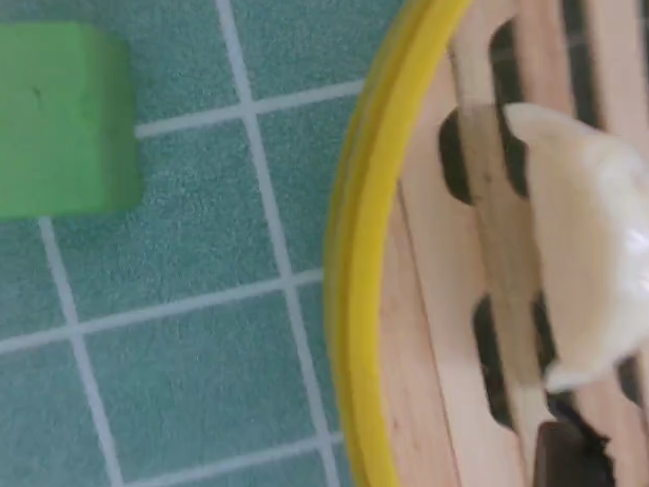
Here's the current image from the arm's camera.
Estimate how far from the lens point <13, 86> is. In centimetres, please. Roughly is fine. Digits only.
16
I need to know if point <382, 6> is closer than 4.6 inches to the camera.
No.
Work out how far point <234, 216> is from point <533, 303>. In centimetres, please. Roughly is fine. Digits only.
7
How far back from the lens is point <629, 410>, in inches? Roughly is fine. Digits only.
8
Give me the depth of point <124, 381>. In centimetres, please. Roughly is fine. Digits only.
21
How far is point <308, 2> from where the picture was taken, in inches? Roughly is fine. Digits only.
8
